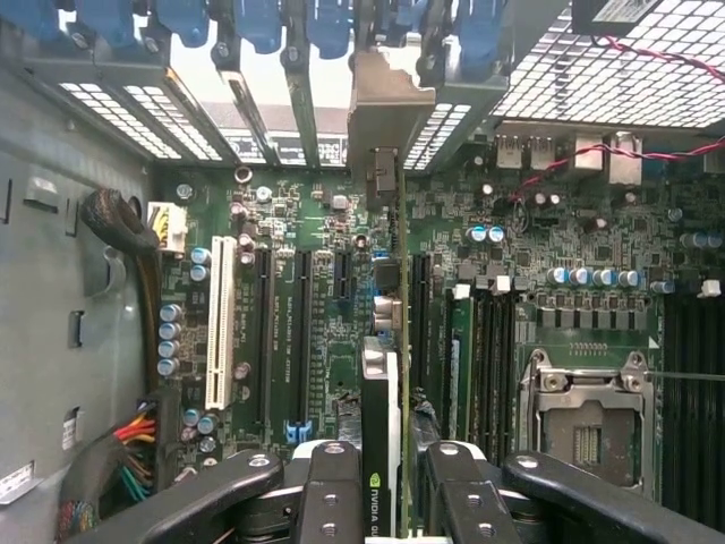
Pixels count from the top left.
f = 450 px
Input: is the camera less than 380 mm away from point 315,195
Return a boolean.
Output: True
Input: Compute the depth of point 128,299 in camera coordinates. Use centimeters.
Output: 21.5 cm.
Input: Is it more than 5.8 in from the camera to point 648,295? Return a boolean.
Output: True
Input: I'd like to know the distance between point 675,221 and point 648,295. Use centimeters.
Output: 4.5 cm.
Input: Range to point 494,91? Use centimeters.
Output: 13.6 cm.
